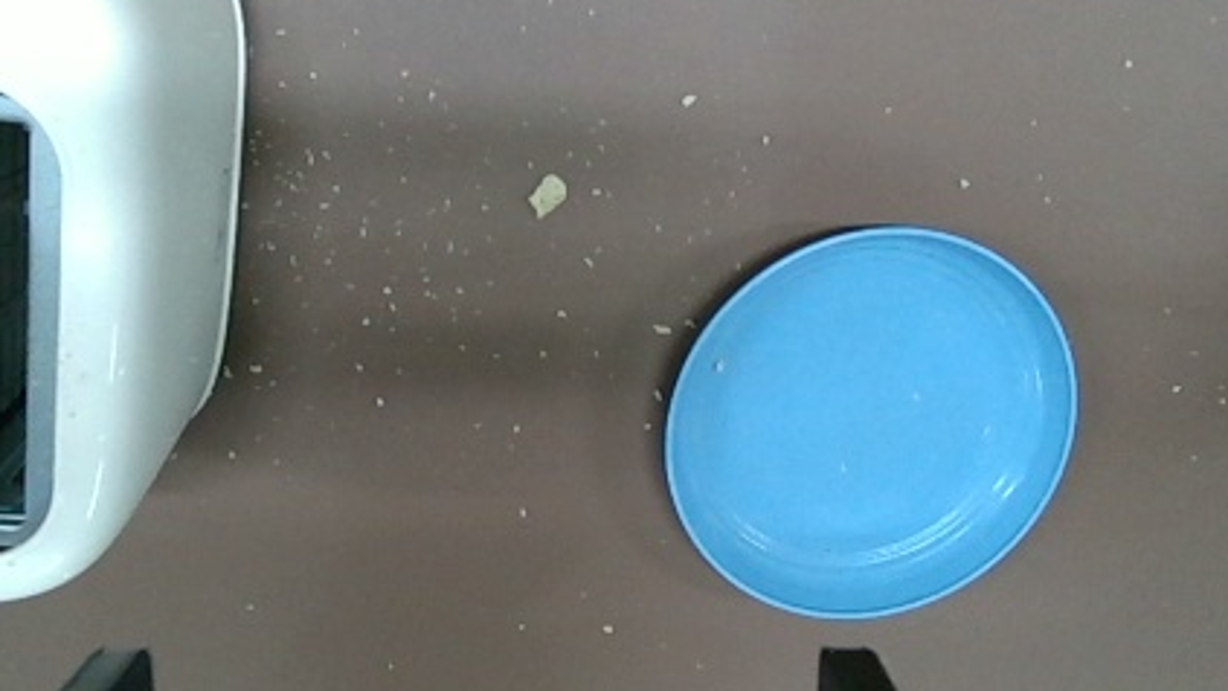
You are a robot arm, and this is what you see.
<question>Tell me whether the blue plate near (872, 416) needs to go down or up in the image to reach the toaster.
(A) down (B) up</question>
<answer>B</answer>
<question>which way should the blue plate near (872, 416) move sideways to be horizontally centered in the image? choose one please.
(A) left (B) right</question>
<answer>A</answer>
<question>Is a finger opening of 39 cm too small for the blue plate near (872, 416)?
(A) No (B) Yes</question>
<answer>A</answer>
